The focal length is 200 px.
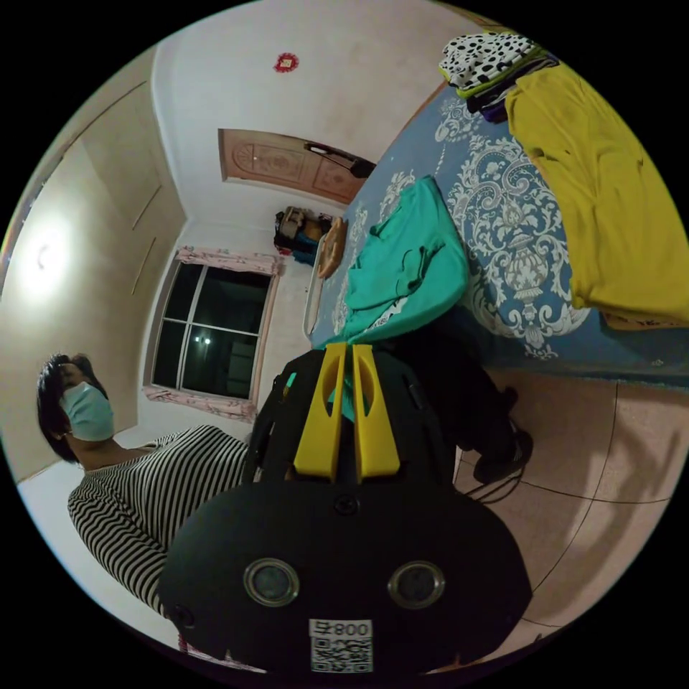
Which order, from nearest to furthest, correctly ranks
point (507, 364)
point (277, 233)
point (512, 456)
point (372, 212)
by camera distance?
point (507, 364) → point (512, 456) → point (372, 212) → point (277, 233)

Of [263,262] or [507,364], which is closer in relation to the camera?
[507,364]

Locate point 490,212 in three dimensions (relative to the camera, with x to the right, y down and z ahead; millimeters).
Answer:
(322, -311, 319)

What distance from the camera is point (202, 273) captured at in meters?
3.779

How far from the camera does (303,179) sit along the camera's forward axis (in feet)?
9.231

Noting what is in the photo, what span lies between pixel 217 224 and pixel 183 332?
102.28 inches

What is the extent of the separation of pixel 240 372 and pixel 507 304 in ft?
15.313

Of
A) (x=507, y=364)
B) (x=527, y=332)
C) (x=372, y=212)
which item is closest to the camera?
(x=527, y=332)

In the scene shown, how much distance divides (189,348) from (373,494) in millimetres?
5060

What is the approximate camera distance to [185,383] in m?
3.614

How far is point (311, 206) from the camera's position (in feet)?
11.140

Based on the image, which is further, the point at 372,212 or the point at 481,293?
the point at 372,212

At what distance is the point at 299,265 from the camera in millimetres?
4278

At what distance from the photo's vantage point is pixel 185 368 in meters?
3.631

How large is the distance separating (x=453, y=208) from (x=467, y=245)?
15.3 centimetres

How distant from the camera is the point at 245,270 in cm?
389.5

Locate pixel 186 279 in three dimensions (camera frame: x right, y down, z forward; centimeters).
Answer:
(-374.6, -167.6, 363.4)

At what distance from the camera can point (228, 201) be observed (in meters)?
3.014

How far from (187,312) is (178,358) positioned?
3.437 feet

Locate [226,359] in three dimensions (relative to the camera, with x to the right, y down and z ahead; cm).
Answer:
(-267.2, 16.5, 400.3)

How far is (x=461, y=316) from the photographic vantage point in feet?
1.292

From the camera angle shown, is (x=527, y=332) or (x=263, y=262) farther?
(x=263, y=262)

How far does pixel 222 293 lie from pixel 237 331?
38.71 inches
